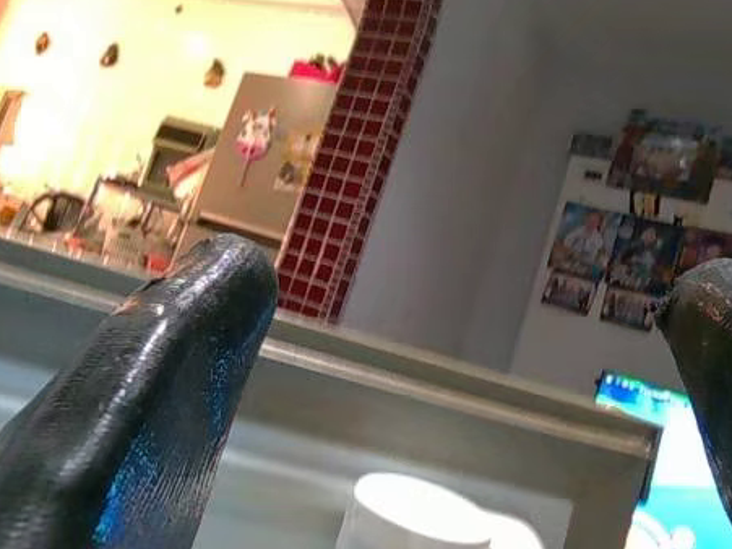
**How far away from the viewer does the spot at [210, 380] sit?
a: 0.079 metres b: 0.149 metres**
a

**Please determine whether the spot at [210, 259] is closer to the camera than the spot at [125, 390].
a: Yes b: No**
b

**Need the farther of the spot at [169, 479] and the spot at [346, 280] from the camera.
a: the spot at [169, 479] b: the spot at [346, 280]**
b

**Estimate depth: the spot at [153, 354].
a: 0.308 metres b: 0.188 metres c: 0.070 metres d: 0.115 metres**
c

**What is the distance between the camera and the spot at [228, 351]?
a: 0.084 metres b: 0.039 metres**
a

